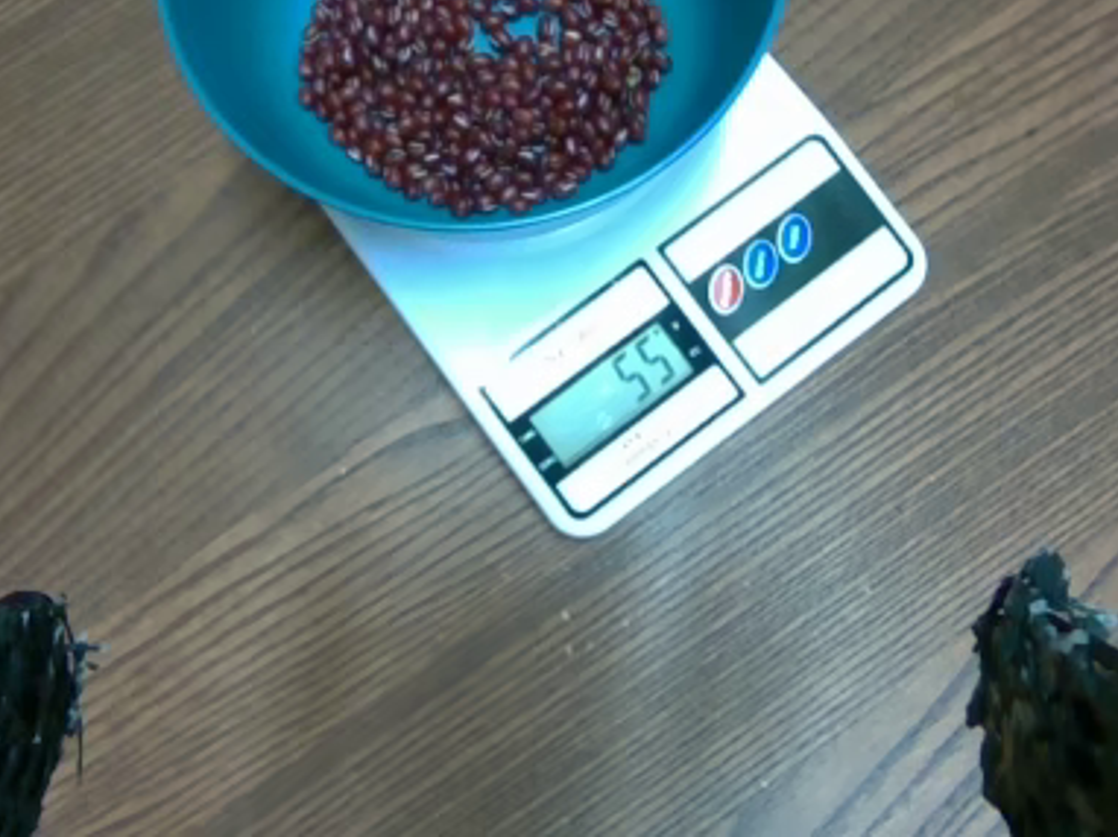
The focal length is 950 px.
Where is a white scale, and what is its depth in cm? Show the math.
Location: (621, 326)
Opposite edges: (452, 384), (822, 115)
Span in pixels = √((822 − 452)² + (384 − 115)²) = 457 px
Actual span ≈ 15.2 cm
Distance = focal length × actual span / span in pixels = 950 × 15.2 / 457 = 31.6 cm
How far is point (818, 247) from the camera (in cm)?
31.3
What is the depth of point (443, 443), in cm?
32.1
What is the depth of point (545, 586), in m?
0.311
